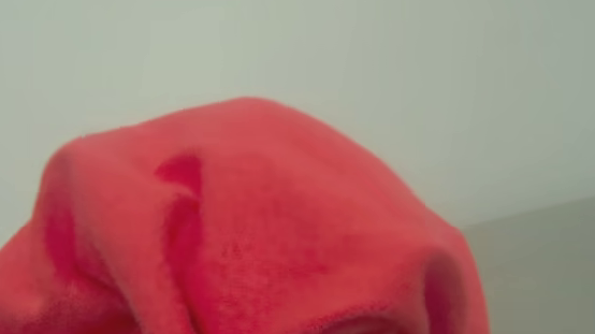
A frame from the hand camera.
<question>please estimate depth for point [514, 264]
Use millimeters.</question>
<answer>605mm.</answer>
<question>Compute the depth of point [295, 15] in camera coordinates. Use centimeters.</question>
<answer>74.8cm.</answer>
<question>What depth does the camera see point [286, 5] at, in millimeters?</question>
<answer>741mm.</answer>
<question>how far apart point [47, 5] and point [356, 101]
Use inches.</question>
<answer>17.0in.</answer>
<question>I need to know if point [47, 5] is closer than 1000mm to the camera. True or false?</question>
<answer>True.</answer>
